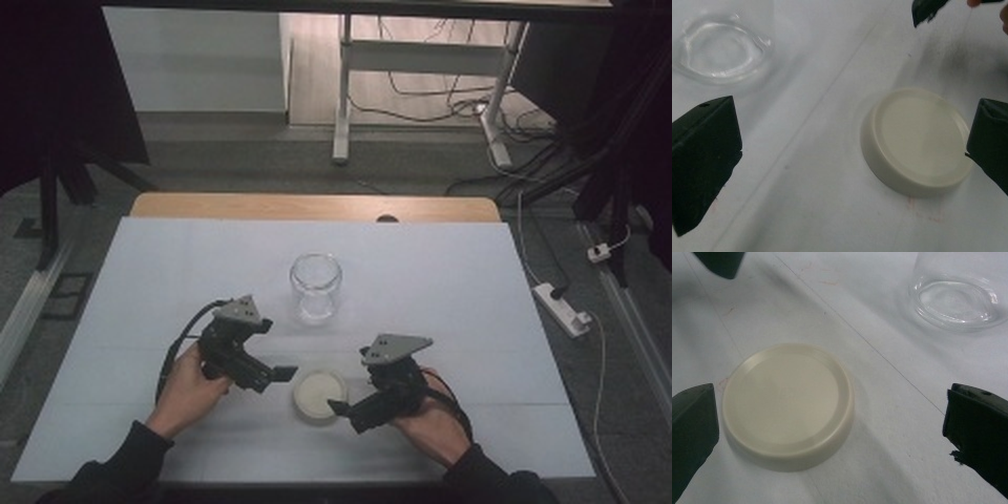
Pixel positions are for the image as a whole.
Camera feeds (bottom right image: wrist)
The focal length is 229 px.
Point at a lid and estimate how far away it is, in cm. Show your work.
Pixel: (790, 404)
Endpoints: (722, 407), (854, 407)
Apparent span = 854 - 722 = 132 px
Actual span: about 7.9 cm
Distance from the camera = focal length * actual span / apparent span = 229 * 7.9 / 132 = 13.7 cm
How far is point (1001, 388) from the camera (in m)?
0.153
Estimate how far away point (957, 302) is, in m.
0.203
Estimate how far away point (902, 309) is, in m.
0.204
